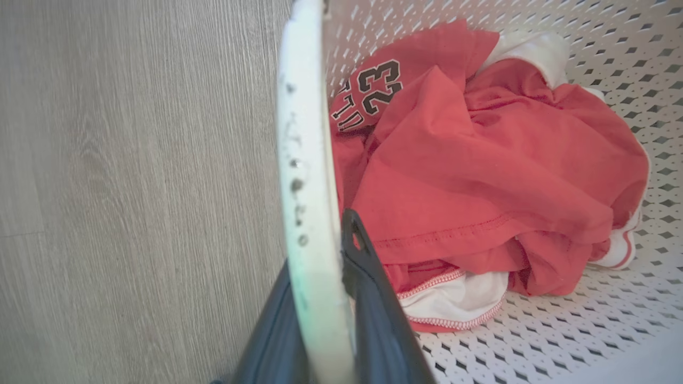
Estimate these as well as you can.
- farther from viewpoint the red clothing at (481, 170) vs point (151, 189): point (151, 189)
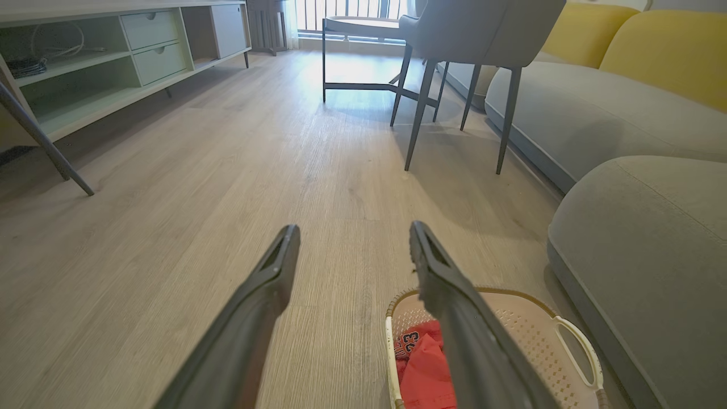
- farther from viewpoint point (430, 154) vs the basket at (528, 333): point (430, 154)
